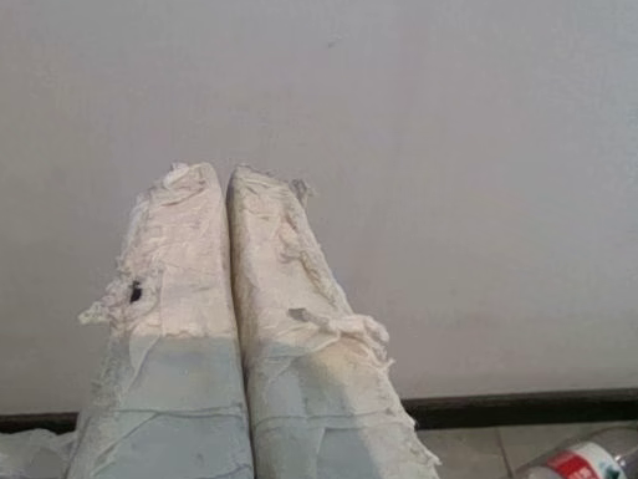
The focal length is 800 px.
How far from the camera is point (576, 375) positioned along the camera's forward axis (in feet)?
2.893

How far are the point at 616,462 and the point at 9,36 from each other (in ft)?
2.204

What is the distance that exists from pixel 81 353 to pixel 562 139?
1.478ft

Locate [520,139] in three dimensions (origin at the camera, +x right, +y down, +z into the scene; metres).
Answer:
(0.142, -0.072, 0.627)

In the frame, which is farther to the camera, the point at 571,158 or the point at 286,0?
the point at 571,158

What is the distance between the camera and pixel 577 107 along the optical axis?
613 mm

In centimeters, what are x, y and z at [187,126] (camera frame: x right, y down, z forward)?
(-9.4, -8.0, 56.1)

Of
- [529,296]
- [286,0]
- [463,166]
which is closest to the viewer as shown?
[286,0]

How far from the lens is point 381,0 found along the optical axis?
1.706ft

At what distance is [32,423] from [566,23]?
61.3 cm

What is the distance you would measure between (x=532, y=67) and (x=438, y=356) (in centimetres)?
33.3

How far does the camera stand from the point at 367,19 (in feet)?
1.729

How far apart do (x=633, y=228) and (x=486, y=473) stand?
294 mm

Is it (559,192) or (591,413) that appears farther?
(591,413)

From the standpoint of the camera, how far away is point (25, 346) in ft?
2.351

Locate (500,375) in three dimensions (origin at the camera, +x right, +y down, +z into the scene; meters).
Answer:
(0.176, 0.137, 0.861)

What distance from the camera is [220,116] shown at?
561 mm

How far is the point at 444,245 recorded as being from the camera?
0.698m

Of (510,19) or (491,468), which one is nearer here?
(510,19)

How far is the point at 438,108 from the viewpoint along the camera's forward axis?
591 millimetres

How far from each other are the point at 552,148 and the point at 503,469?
37.4 cm

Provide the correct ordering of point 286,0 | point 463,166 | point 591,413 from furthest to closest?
point 591,413
point 463,166
point 286,0

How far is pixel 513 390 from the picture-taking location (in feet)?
2.904
